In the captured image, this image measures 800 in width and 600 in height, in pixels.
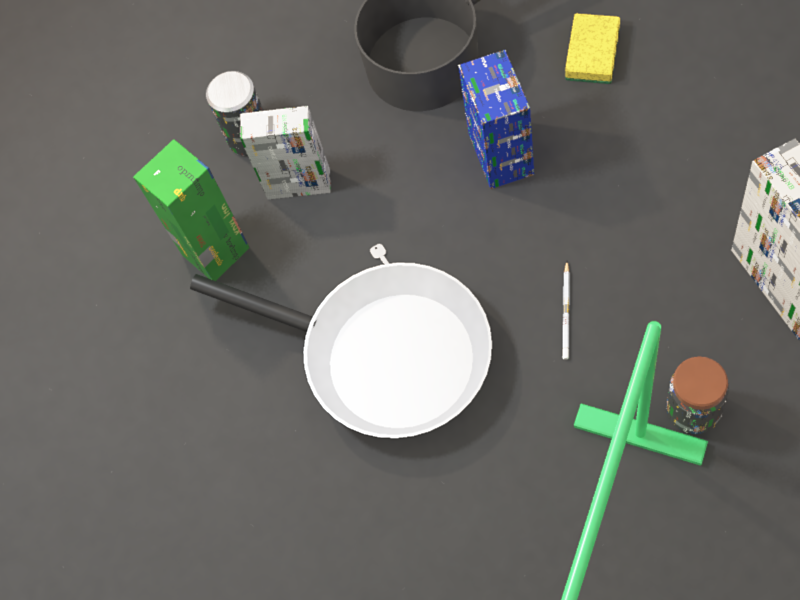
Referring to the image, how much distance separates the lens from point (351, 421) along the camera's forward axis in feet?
5.18

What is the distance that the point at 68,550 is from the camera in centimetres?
159.1

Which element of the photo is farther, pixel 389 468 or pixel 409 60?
pixel 409 60

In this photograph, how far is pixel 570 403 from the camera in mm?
1588

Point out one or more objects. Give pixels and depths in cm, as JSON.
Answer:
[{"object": "box", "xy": [285, 152], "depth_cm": 166.3}]

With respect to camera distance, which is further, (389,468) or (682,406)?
(389,468)

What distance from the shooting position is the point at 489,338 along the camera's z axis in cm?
159.0

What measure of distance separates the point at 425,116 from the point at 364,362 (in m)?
0.38

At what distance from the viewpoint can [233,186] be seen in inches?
70.41

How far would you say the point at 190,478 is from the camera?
1.61 meters

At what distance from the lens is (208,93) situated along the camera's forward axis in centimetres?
171.2

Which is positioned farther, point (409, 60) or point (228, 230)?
point (409, 60)

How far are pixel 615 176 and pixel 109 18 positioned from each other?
821 millimetres

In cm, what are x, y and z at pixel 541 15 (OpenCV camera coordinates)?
(20.7, -41.6, 184.5)

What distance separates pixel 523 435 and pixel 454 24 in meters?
0.64

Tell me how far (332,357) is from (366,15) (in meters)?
0.50

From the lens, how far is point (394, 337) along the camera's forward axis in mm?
1653

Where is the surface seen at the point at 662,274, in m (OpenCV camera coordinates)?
(0.343, -0.033, 1.646)
